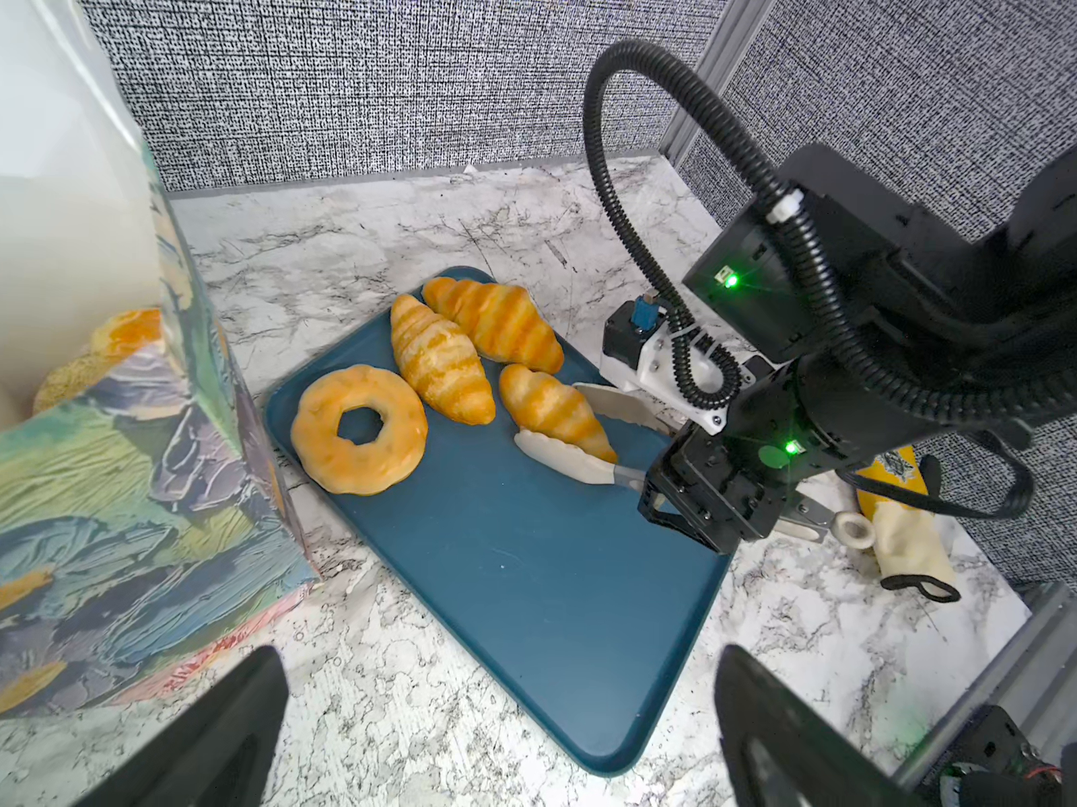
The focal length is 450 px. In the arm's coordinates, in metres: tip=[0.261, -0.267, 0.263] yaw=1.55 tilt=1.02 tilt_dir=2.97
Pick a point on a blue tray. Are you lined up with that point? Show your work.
Blue tray: at (529, 559)
Going straight down, the gripper lands at: (401, 692)
Gap right in the image: about 0.093 m
Gap up in the image: about 0.087 m
Image right, in the arm's axes = (cos(yaw), sin(yaw)) = (cos(1.55), sin(1.55)) = (0.021, 1.000)
Image up, in the arm's axes = (-sin(yaw), cos(yaw)) = (-1.000, 0.021)
Move = gap right * image right + gap up * image up = 0.093 * (0.021, 1.000) + 0.087 * (-1.000, 0.021) = (-0.085, 0.095) m
Target = tip + move = (0.261, -0.267) + (-0.085, 0.095) = (0.176, -0.172) m
Distance to move = sqrt((-0.085)^2 + 0.095^2) = 0.127 m
Lined up (within 0.02 m)? 0.127 >= 0.02, so no
